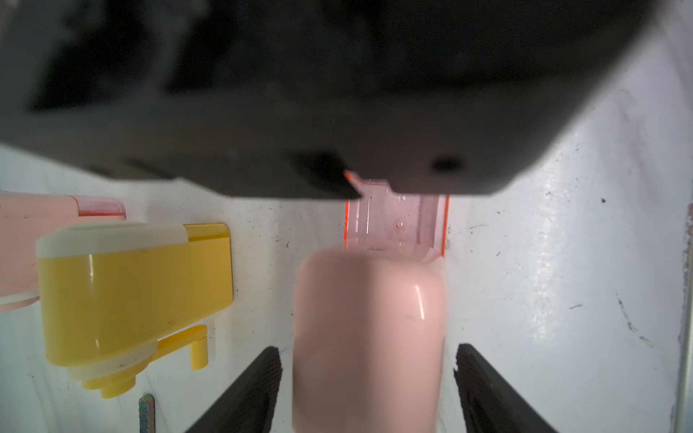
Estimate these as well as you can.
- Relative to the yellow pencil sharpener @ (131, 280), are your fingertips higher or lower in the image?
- The fingertips are lower in the image.
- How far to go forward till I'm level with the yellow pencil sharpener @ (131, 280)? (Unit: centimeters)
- About 3.5 cm along the axis.
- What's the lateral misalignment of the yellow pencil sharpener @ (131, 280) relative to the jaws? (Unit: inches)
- 4.5 in left to line up with the yellow pencil sharpener @ (131, 280).
